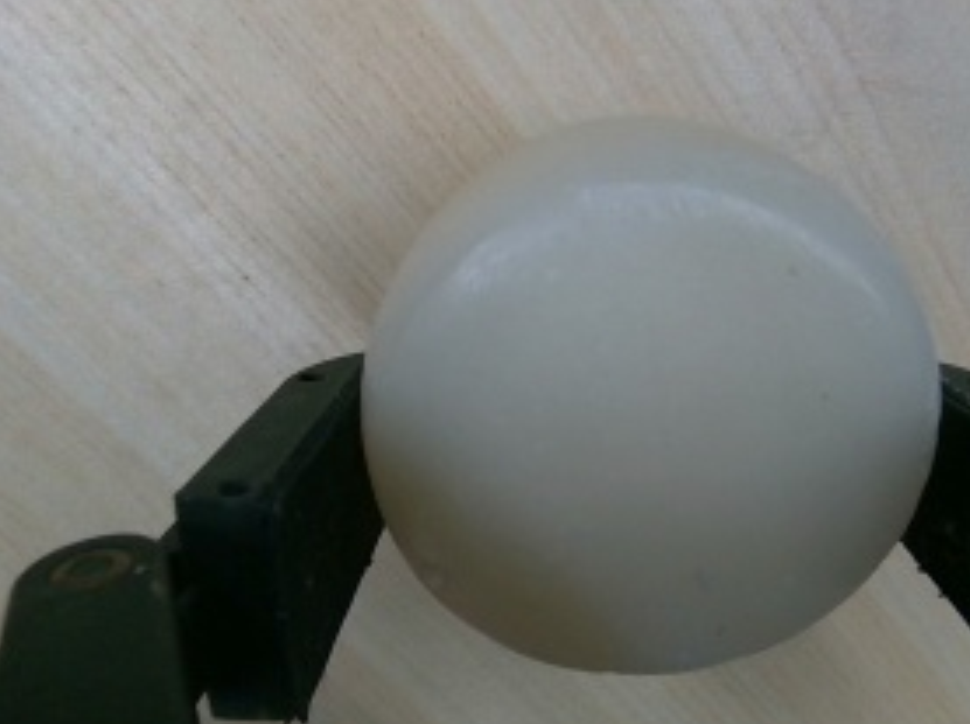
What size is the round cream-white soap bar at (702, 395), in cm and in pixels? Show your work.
Real size ~ 6.2 cm
Edges: (365, 395), (936, 395)
Apparent size = 936 - 365 = 571 px
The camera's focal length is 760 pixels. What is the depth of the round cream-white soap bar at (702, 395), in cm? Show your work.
Distance = focal length * real size / apparent size = 760 * 6.2 / 571 = 8.3 cm
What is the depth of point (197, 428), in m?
0.126
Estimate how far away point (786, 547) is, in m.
0.083
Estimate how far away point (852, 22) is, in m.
0.118
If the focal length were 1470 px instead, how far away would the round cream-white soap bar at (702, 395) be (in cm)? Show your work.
Distance = focal length * real size / apparent size = 1470 * 6.2 / 571 = 16.0 cm
